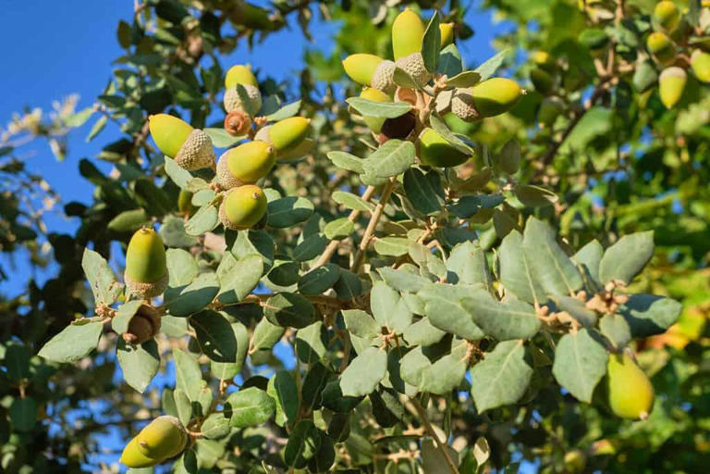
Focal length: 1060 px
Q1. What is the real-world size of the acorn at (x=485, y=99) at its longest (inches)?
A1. 1.2 inches end to end.

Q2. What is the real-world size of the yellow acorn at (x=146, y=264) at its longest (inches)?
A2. 1.1 inches end to end.

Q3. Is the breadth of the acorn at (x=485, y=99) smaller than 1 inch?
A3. Yep.

